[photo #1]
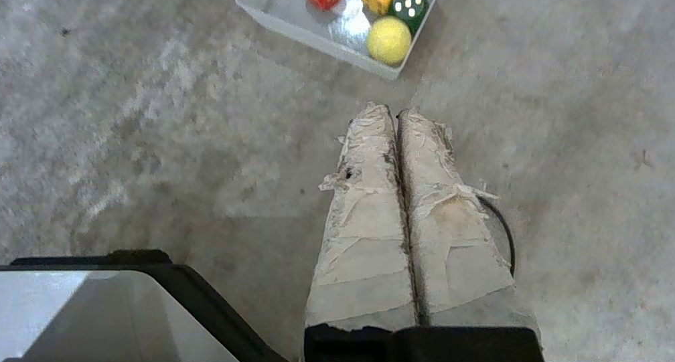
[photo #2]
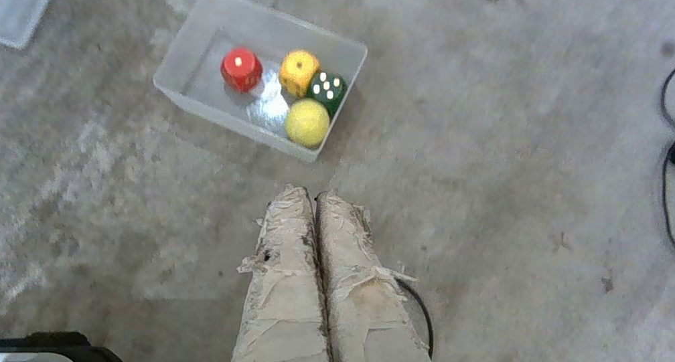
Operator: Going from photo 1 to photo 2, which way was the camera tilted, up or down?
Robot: up
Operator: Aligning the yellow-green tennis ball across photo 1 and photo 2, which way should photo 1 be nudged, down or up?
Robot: down
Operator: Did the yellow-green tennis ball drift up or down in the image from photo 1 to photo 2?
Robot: down
